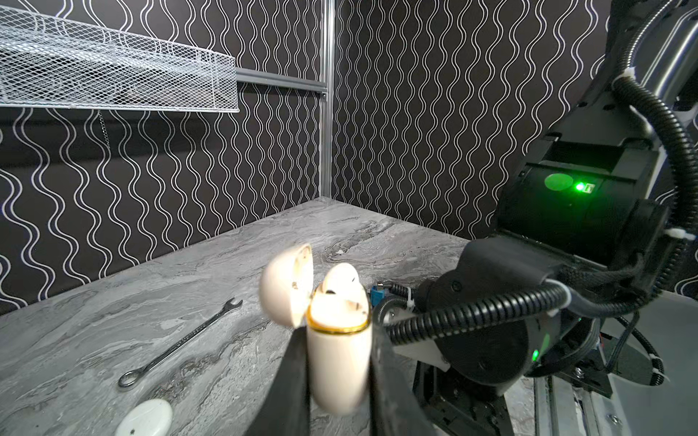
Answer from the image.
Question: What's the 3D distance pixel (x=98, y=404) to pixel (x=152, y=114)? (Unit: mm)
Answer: 496

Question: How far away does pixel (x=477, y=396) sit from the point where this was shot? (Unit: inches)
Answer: 7.9

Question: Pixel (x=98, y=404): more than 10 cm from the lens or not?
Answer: Yes

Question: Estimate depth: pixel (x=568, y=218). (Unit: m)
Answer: 0.164

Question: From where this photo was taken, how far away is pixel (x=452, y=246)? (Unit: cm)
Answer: 66.7

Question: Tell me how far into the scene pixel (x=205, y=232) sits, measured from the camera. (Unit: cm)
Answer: 68.1

